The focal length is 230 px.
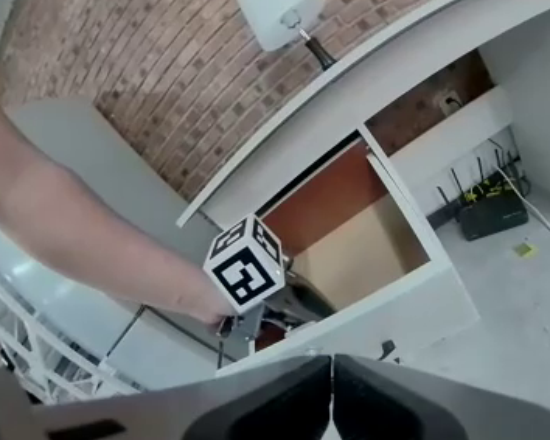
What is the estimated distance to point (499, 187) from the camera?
683mm

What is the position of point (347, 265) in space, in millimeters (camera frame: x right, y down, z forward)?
(130, 82, 409)

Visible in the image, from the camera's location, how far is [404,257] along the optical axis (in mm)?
319

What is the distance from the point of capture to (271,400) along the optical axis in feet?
0.201

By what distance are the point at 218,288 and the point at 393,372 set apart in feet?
0.727

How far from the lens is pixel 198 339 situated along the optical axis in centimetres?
68.1

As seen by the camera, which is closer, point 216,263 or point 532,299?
point 216,263

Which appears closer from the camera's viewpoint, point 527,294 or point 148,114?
point 527,294

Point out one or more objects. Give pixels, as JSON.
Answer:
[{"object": "lamp", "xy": [280, 8]}]

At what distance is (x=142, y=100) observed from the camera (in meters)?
0.951

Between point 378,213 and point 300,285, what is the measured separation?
0.218 m

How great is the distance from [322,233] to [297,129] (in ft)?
0.768

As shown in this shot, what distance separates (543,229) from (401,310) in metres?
0.814

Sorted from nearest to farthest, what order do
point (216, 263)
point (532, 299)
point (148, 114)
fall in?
point (216, 263), point (532, 299), point (148, 114)

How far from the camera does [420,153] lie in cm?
69.8

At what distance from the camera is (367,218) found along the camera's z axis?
17.14 inches

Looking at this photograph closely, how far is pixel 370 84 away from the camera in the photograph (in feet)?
1.020

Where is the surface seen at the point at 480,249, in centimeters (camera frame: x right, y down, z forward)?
(72.1, 9.2, 62.2)
